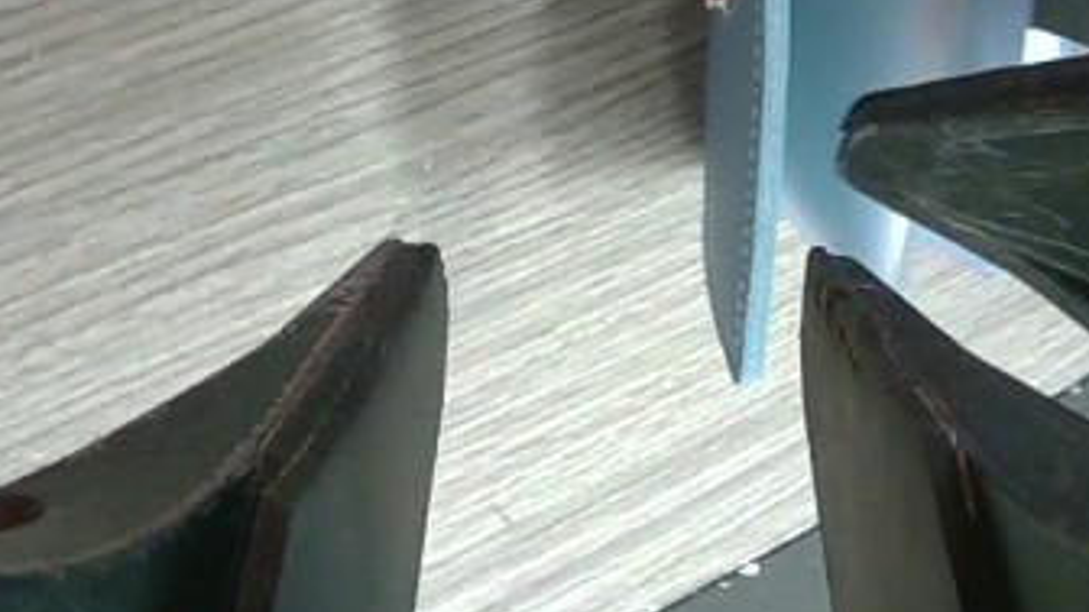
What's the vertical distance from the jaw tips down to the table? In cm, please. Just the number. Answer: 7.8
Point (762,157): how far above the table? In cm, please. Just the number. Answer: 3.6
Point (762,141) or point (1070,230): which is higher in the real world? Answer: point (1070,230)
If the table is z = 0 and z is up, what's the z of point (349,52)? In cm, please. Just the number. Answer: 0.0
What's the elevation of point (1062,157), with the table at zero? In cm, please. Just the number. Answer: 9.6
